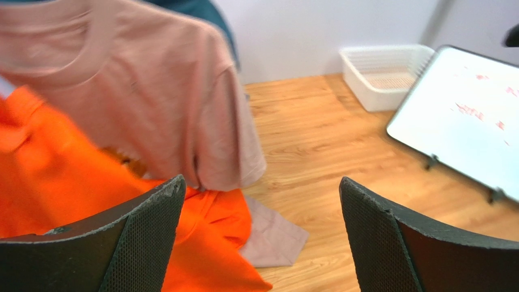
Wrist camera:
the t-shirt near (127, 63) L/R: Left.
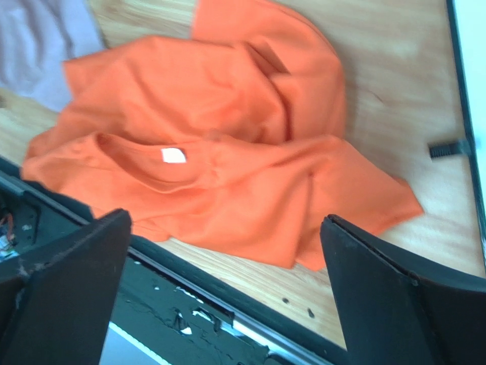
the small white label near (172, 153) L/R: Left.
